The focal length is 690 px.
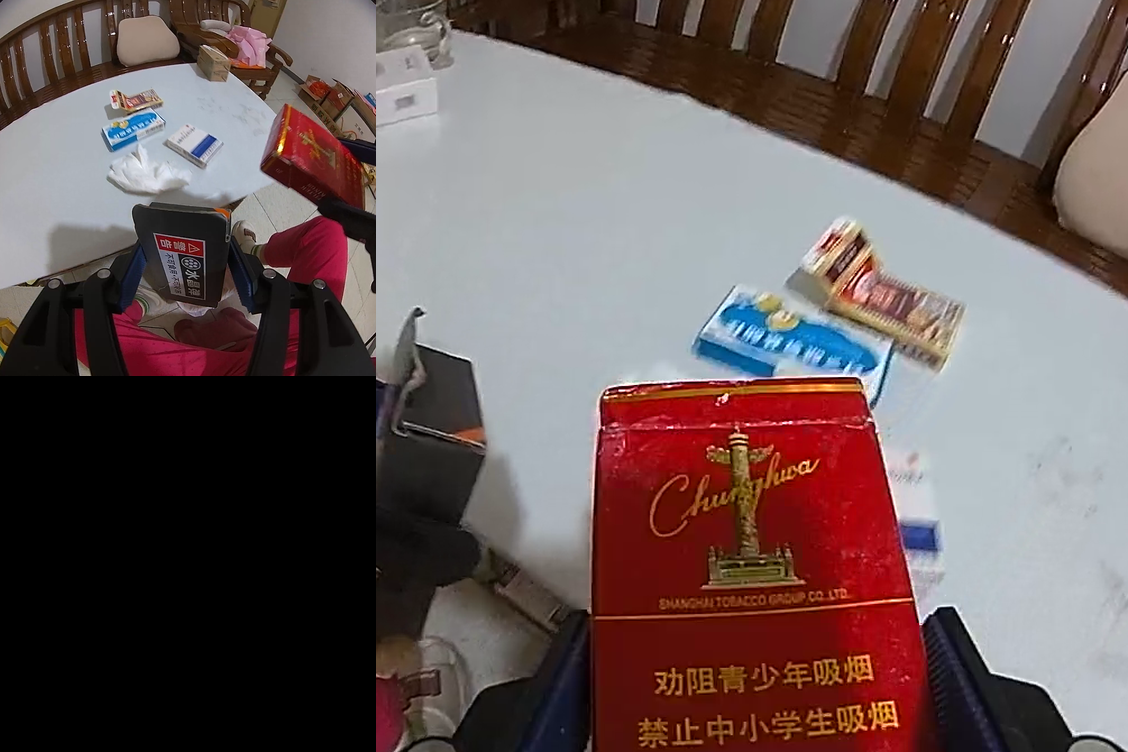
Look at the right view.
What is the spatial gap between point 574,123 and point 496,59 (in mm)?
216

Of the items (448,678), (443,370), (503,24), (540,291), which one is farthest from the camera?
(503,24)

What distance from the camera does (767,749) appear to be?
90 millimetres

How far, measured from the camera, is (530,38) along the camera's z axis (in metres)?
1.41

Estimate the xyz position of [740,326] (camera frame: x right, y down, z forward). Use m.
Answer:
(-0.007, -0.031, 0.423)

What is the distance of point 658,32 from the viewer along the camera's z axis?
151.6cm

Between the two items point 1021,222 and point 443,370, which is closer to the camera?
point 443,370

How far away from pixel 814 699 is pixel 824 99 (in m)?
1.39

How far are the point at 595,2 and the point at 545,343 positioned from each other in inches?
56.73

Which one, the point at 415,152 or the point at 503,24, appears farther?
the point at 503,24

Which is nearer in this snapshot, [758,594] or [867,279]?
[758,594]

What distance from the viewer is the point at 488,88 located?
0.67 metres

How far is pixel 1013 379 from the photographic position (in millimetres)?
460

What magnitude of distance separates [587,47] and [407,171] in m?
1.04

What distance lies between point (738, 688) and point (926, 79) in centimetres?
140.4

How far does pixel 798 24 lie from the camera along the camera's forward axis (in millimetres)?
1438

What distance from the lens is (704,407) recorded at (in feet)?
0.45

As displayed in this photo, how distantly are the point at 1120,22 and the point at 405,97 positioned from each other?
1246mm

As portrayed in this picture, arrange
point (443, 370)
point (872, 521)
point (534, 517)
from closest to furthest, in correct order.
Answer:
point (872, 521), point (443, 370), point (534, 517)

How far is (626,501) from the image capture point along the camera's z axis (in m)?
0.12

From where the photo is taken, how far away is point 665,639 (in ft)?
0.34

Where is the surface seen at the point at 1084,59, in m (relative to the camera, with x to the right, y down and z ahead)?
(0.667, -0.668, 1.199)

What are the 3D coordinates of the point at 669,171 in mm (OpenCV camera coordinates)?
(-72, -179, 583)
